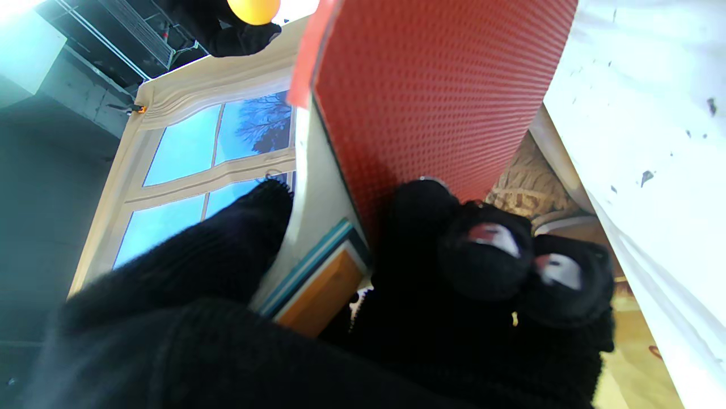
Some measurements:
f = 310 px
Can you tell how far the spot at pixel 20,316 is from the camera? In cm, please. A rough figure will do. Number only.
190
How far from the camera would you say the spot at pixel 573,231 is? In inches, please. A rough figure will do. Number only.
18
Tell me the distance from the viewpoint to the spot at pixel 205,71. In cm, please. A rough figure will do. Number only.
97
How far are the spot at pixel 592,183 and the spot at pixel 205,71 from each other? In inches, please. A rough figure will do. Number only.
41
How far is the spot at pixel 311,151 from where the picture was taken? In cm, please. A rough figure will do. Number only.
7
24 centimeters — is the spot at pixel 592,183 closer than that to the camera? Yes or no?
No
